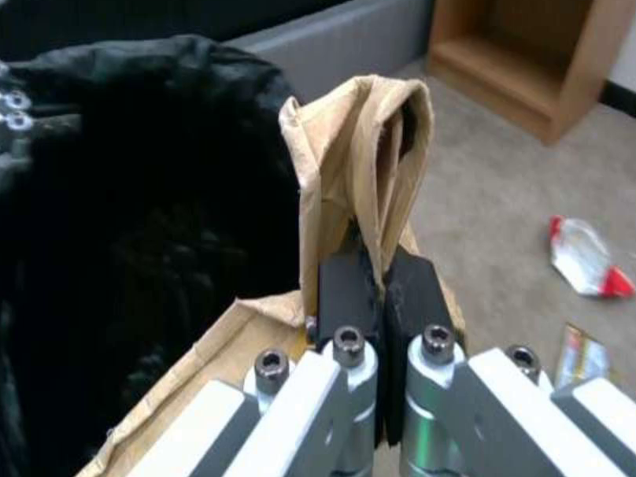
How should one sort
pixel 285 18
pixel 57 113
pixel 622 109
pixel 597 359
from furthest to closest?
pixel 622 109 > pixel 285 18 > pixel 597 359 > pixel 57 113

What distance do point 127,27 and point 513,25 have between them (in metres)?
1.102

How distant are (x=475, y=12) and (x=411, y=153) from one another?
1217mm

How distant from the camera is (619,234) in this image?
754 millimetres

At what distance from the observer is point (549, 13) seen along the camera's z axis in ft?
3.607

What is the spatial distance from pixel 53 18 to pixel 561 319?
2.875ft

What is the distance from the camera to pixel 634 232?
75.7 cm

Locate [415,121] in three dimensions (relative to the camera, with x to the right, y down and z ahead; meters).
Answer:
(0.031, -0.028, 0.120)

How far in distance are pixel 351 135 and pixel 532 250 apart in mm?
720

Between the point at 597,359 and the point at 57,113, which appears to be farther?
the point at 597,359

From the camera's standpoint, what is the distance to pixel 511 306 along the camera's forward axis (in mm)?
642

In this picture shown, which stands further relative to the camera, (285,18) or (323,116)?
(285,18)

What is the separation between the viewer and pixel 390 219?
0.407 ft

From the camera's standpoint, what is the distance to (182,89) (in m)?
0.247

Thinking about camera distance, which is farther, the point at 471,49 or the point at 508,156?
the point at 471,49

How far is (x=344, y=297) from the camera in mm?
111

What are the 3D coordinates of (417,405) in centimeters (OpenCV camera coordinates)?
(2.5, 3.2, 9.5)

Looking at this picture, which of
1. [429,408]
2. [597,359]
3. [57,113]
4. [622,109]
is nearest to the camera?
[429,408]

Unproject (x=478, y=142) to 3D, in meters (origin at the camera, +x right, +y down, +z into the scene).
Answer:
(0.404, -0.181, 0.952)

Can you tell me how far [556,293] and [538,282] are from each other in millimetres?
30

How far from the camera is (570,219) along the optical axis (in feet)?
2.565

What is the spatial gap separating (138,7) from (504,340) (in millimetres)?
729

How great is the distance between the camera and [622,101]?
105.4 centimetres
